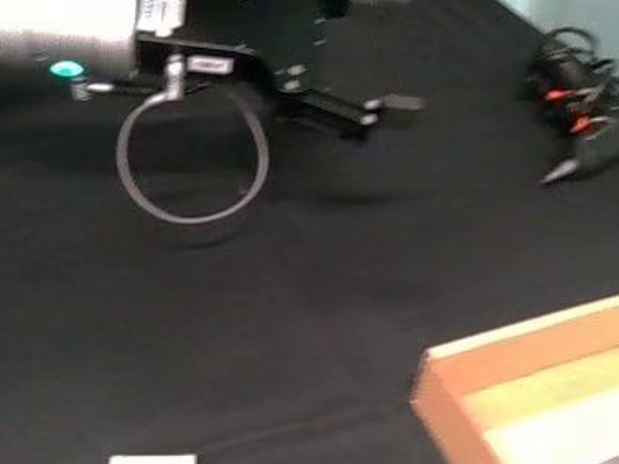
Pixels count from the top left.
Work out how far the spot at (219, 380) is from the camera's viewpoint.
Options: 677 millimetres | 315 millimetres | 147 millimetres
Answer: 315 millimetres
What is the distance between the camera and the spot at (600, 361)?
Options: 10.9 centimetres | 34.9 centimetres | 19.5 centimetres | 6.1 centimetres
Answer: 34.9 centimetres
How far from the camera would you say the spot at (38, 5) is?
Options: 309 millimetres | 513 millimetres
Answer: 309 millimetres
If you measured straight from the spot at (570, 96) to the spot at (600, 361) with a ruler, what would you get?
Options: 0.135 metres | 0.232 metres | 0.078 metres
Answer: 0.232 metres
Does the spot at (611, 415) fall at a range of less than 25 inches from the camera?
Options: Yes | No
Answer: Yes
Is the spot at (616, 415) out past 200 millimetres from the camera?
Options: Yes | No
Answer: Yes
